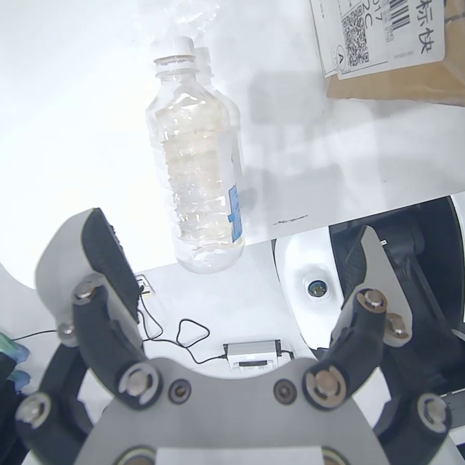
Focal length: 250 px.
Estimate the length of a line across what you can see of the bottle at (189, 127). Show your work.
True size ≈ 17.8 cm
Edge pixels: (171, 38), (220, 270)
Size in the image = √((220 − 171)² + (270 − 38)²) = 237 px
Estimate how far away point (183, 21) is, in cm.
18.8
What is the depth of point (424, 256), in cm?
67.8
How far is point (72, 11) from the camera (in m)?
0.18
